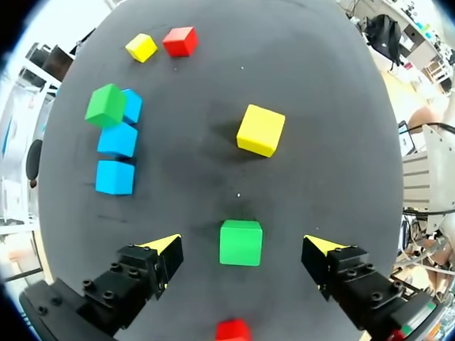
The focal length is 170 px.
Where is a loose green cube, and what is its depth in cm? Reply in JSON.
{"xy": [240, 244], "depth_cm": 11.3}
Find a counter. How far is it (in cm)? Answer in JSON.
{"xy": [328, 119], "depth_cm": 15.1}
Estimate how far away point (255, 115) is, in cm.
12.0
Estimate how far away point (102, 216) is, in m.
0.14
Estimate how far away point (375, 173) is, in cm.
14.7
